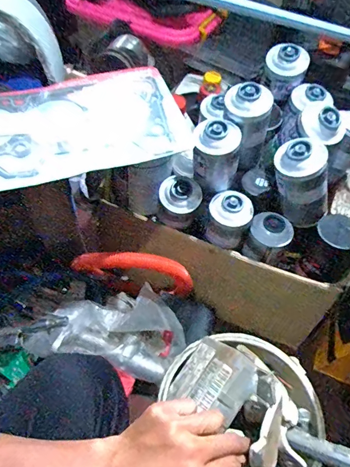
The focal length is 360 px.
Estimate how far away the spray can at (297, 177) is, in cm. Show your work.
Edge pixels: (300, 137), (300, 228)
True size ≈ 12.4 cm
Size in pixels = 228 - 137 = 91 px
Depth = focal length · true size / size in pixels = 360 · 12.4 / 91 = 49.1 cm
